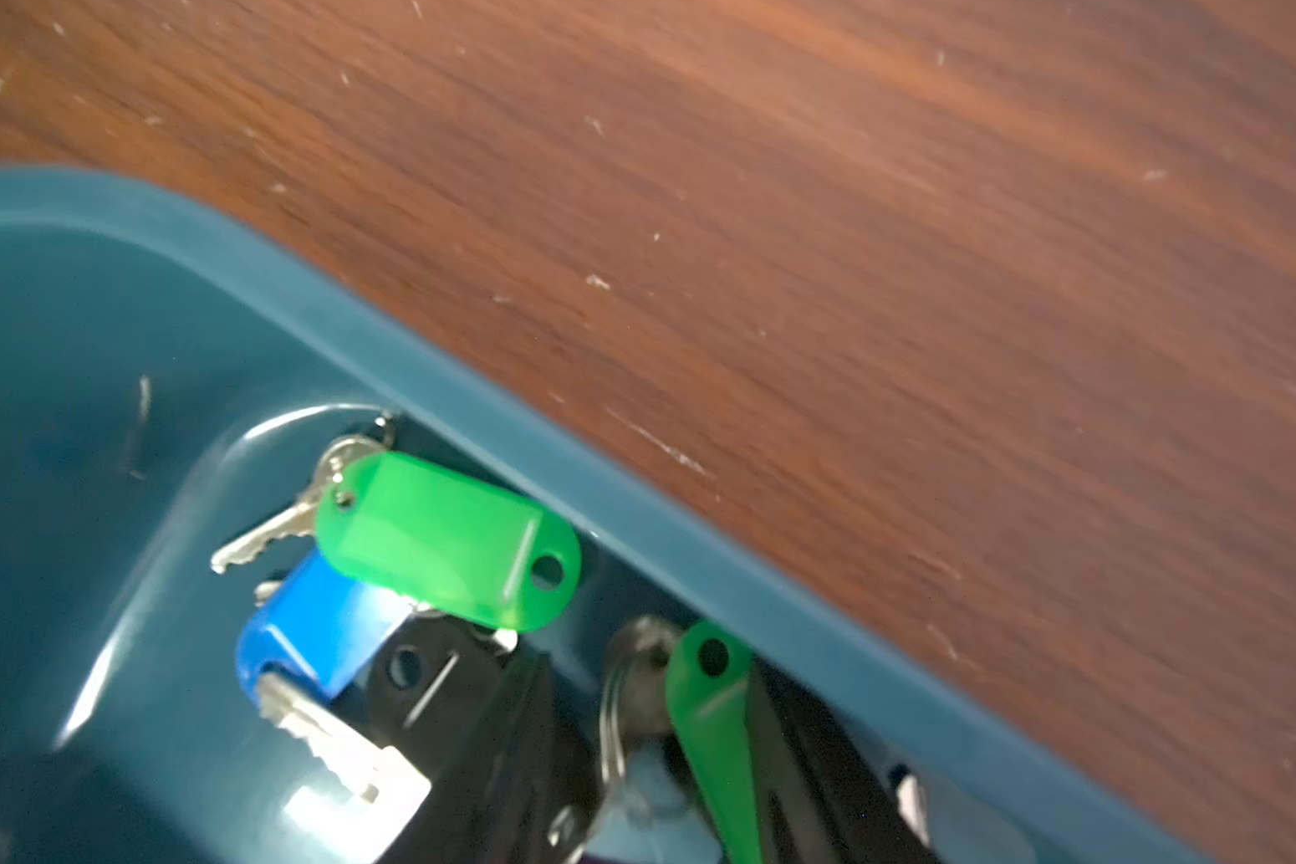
Query: Would pulling the green-tagged key located at column 419, row 531 toward the green tag located at column 709, row 667 mean dragging it to the left in the image?
Result: no
Query: Splitting the picture with one vertical line so the green-tagged key located at column 419, row 531 and the green tag located at column 709, row 667 land on different sides, which side gets the green-tagged key located at column 419, row 531: left or right?
Result: left
